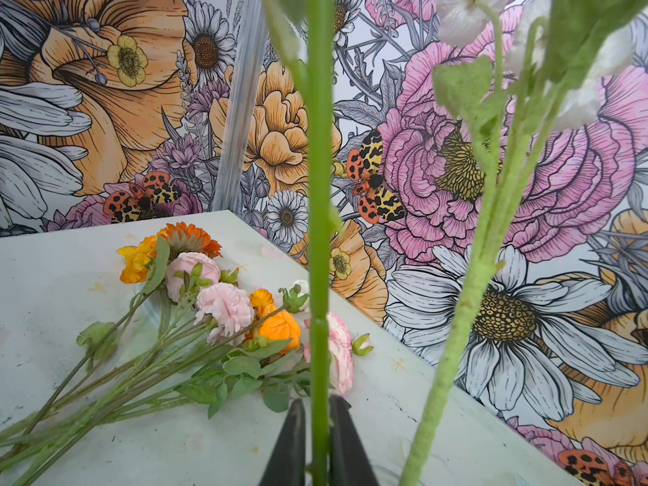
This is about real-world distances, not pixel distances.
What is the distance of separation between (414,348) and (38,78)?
71.9 centimetres

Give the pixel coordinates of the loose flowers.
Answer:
(226, 311)

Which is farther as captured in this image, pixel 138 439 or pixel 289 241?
pixel 289 241

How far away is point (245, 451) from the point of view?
268 mm

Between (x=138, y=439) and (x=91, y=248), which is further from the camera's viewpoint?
(x=91, y=248)

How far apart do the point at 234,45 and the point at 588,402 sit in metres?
0.84

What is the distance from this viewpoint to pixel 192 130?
0.59 meters

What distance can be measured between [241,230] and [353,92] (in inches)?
14.19

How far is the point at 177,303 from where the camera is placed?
38.2 cm

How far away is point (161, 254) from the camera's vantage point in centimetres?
37.9

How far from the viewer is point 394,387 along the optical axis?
1.335 ft

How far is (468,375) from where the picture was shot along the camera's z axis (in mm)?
475

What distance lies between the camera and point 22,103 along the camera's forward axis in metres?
0.38

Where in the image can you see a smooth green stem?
(320, 252)

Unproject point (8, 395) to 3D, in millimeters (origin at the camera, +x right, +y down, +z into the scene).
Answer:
(-294, 132, 237)

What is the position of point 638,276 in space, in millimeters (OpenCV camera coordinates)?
(390, 40, 346)

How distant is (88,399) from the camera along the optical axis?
0.824 feet

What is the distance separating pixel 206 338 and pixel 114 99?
1.354 ft
